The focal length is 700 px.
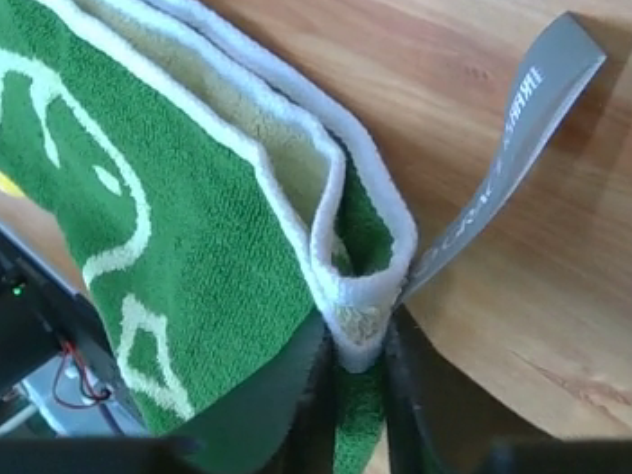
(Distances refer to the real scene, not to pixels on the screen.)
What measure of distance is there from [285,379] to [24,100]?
175mm

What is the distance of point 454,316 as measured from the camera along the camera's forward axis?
166 mm

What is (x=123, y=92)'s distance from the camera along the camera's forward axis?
184mm

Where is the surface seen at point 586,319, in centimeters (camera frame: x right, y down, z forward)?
(5.3, 1.6, 13.4)

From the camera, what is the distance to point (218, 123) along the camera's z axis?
16.1 cm

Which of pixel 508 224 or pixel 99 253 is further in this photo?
pixel 99 253

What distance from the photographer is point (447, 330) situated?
0.171 metres

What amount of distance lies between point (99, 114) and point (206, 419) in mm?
135

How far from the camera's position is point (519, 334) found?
15.2cm

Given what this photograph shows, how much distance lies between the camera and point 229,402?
91 mm

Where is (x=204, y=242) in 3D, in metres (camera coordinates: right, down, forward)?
(-0.029, 0.001, 0.186)

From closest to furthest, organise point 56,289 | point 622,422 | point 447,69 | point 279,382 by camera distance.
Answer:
point 279,382 < point 447,69 < point 622,422 < point 56,289

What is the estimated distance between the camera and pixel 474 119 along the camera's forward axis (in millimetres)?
126

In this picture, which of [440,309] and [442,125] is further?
[440,309]

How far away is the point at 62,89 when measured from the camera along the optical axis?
0.209m

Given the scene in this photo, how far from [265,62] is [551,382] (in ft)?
0.314

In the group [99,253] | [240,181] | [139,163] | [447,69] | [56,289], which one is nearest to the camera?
[447,69]

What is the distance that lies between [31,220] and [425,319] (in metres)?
0.314

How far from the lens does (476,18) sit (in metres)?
0.112

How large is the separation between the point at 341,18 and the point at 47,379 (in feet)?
1.617

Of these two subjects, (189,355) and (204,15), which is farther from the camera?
(189,355)

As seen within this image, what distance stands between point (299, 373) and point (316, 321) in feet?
0.092

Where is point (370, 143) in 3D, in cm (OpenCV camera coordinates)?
(1.2, -2.0, 14.6)
